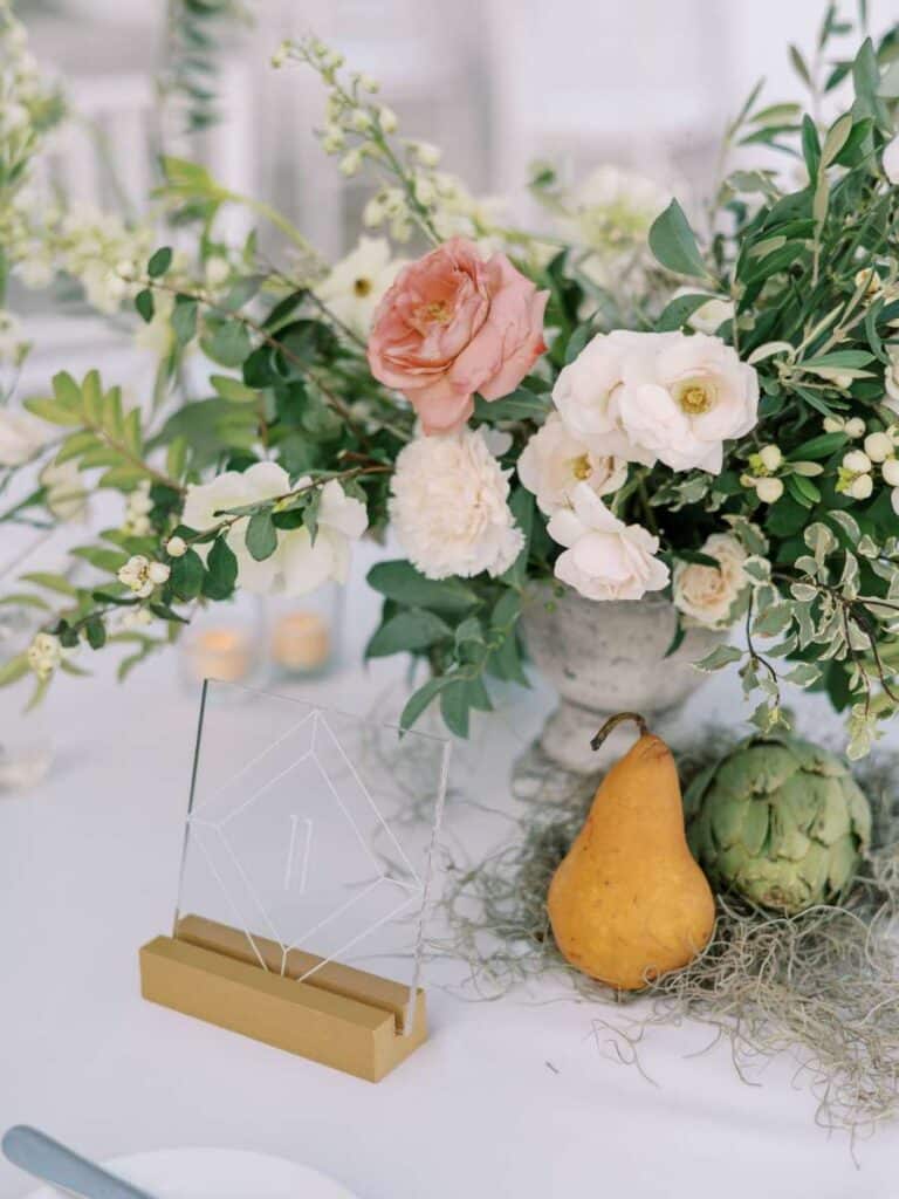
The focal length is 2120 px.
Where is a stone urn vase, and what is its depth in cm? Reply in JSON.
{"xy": [601, 679], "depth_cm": 102.0}
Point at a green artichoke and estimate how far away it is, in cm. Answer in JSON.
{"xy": [779, 822], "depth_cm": 91.7}
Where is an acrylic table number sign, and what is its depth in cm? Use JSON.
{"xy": [306, 883], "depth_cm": 90.9}
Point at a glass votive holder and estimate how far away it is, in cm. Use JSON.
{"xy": [304, 634], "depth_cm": 118.8}
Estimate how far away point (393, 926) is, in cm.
90.7
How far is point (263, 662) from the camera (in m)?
1.200
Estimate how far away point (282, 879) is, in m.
0.909
